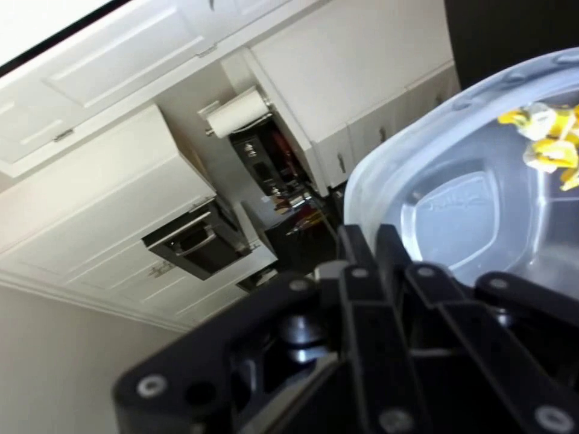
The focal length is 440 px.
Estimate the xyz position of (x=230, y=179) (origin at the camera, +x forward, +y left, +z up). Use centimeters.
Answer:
(304.3, 40.8, 25.9)

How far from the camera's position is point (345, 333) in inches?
3.89

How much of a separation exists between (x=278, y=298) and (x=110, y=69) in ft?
6.905

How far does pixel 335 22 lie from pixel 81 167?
5.330 feet

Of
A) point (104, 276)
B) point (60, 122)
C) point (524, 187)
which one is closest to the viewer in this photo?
point (524, 187)

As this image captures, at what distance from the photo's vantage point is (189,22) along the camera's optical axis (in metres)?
1.863

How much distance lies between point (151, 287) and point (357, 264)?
11.758 ft

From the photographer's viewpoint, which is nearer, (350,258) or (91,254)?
(350,258)

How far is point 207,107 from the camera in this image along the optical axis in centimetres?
245.5

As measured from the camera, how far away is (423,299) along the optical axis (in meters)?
0.121

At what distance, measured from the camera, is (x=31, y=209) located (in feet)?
8.646

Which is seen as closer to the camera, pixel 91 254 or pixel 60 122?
pixel 60 122

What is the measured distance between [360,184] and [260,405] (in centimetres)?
9.8

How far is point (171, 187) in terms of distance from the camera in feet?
8.492

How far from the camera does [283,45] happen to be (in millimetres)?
2114

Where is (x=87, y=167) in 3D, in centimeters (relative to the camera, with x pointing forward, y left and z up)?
(255.4, 116.1, 28.3)

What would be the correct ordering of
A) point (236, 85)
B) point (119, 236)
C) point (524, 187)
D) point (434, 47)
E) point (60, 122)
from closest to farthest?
point (524, 187), point (434, 47), point (60, 122), point (236, 85), point (119, 236)

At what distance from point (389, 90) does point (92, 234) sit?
195.8 cm

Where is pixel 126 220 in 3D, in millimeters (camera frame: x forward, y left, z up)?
(2726, 1003, -24)

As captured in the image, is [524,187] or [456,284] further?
[524,187]

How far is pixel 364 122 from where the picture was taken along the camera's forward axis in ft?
6.563

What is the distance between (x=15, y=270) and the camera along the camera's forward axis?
2810 mm

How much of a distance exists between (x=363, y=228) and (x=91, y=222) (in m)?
2.768
